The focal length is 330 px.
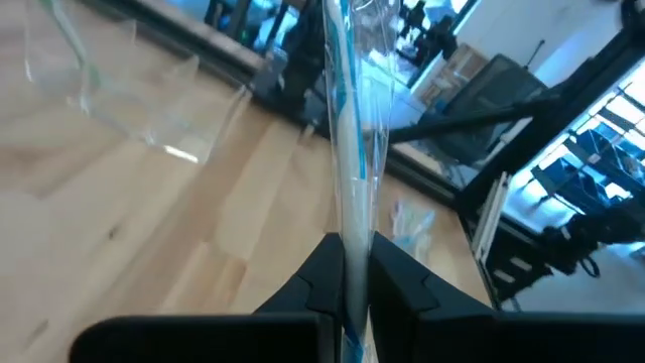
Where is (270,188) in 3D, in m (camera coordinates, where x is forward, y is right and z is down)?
(0.375, -0.062, 0.004)

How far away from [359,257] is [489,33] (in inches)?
166.94

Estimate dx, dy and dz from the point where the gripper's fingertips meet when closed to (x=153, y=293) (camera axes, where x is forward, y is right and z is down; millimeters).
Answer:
(115, -129, 57)

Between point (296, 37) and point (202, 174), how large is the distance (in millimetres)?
247

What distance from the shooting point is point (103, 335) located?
35mm

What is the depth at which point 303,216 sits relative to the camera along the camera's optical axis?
369 mm

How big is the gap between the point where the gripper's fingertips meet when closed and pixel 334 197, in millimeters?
316

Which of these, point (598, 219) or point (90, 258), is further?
point (598, 219)

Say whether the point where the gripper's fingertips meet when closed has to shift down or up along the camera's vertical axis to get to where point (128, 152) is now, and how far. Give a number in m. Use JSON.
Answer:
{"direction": "up", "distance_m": 0.049}

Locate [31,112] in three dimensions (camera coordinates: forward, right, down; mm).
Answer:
(283, -257, -63)

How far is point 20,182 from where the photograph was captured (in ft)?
0.768

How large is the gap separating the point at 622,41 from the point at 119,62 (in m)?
0.648

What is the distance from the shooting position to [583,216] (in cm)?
61.0

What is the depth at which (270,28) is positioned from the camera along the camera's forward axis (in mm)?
2551

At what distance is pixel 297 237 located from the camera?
1.115 feet

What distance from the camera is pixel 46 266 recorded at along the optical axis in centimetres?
20.4

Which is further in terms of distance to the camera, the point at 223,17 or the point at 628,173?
the point at 628,173

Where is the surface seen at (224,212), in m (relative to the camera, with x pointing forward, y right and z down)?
(0.313, -0.096, 0.026)

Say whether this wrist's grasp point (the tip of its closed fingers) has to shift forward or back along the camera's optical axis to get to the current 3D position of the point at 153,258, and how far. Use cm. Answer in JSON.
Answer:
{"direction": "forward", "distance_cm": 13.4}

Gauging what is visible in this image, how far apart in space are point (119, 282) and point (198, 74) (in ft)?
1.158

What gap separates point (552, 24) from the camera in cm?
339.3

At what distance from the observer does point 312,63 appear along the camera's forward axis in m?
0.478

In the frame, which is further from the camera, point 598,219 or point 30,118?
point 598,219

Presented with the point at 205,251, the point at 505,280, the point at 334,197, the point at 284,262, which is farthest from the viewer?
the point at 505,280

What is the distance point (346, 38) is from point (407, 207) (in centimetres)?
43.1

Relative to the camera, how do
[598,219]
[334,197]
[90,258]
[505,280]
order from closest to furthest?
[90,258] < [334,197] < [598,219] < [505,280]

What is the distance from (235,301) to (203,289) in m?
0.026
